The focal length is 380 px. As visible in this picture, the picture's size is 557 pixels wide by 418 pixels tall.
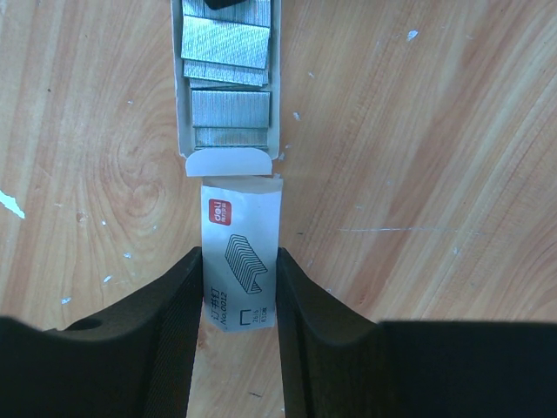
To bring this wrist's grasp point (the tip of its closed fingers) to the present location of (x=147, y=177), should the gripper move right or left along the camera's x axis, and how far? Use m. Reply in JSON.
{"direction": "left", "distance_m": 0.033}

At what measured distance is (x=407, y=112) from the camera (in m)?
0.140

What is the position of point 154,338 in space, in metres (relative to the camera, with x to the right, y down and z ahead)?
(-0.024, 0.025, 0.070)

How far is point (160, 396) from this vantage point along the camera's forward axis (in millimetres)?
74

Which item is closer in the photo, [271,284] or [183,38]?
[183,38]

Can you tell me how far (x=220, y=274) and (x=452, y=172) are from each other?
9.8 cm

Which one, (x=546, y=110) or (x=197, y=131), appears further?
(x=546, y=110)

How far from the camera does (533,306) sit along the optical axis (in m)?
0.178

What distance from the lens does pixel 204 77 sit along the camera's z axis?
0.116 metres

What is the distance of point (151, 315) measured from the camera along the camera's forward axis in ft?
0.255

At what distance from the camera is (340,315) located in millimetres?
82

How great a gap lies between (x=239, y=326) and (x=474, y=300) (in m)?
0.109

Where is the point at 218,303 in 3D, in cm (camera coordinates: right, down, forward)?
(-2.2, 3.4, 13.6)

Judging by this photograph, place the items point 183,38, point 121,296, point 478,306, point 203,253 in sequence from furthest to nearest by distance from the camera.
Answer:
point 478,306, point 121,296, point 203,253, point 183,38

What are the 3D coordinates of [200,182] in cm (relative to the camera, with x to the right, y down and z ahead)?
(-3.0, -1.0, 14.0)

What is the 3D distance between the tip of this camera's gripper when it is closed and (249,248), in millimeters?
23

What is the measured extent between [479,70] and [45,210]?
16.9cm

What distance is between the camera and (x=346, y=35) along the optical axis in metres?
0.129

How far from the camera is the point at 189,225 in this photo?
0.146 metres

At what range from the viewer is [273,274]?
0.438 feet

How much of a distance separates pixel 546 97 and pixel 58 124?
179 millimetres

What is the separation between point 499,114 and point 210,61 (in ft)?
0.357

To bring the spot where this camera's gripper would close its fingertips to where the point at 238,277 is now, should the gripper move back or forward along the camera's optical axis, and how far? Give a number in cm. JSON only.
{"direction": "back", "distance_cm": 1.8}

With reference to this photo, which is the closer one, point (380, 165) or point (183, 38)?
point (183, 38)

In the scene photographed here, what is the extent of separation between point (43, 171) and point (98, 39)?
52 mm

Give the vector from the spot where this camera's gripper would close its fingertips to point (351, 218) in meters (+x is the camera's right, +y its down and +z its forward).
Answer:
(0.045, -0.015, 0.004)

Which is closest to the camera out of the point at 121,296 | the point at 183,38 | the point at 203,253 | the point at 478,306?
the point at 183,38
